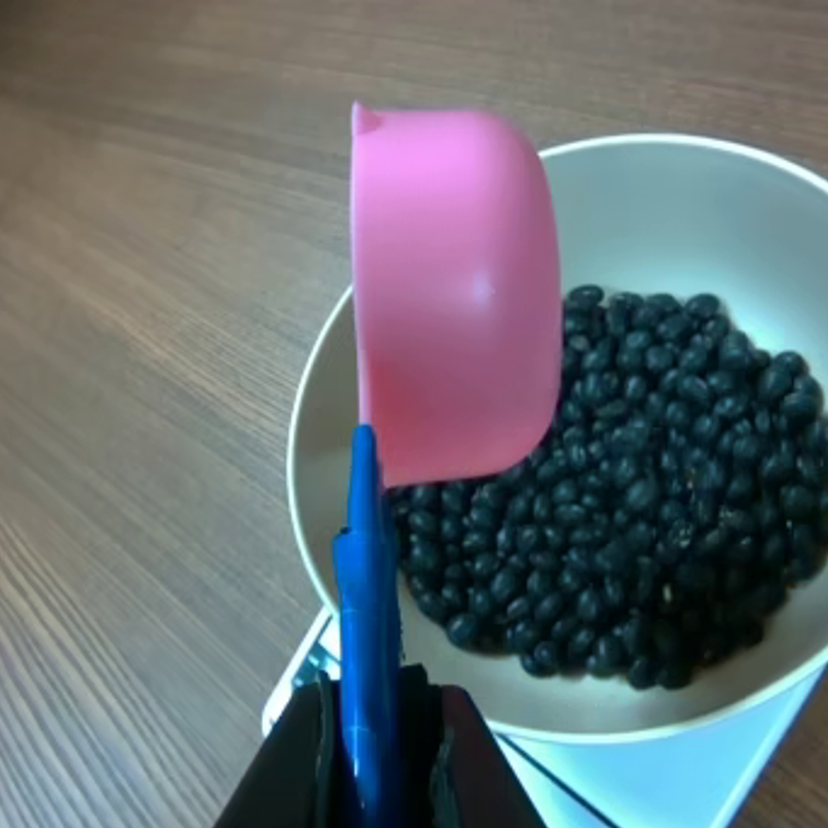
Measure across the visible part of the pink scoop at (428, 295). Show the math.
True size ≈ 3.3 cm
Opposite edges: (355, 295), (559, 295)
Size in the image = 559 - 355 = 204 px
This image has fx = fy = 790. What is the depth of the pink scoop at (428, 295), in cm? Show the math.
Distance from the camera = focal length × true size / size in the image = 790 × 3.3 / 204 = 12.8 cm
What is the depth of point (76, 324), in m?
0.477
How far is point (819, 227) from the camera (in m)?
0.199
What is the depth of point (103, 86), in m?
0.572
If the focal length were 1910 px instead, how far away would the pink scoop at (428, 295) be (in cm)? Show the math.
Distance from the camera = focal length × true size / size in the image = 1910 × 3.3 / 204 = 30.9 cm
